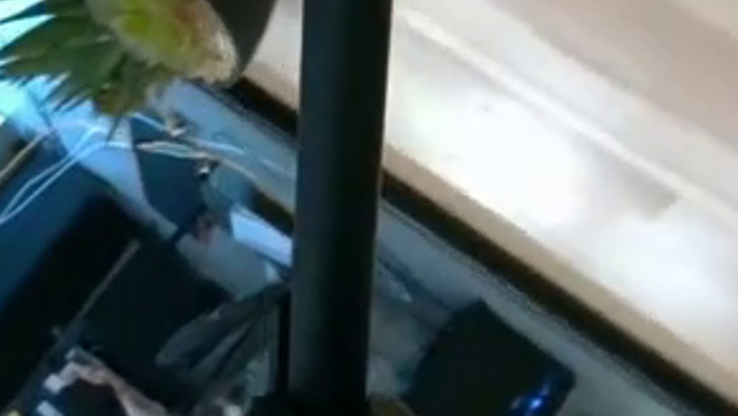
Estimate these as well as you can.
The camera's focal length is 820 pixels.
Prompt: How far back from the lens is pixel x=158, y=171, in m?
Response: It's roughly 3.946 m from the lens.

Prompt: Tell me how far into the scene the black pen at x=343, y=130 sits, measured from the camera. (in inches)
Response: It's roughly 3.5 in from the lens.

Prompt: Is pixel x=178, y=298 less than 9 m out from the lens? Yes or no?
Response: yes

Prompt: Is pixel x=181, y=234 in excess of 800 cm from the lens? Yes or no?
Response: no

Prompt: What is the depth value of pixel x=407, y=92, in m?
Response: That's 0.451 m.

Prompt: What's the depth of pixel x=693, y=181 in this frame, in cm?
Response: 37.3 cm, roughly.

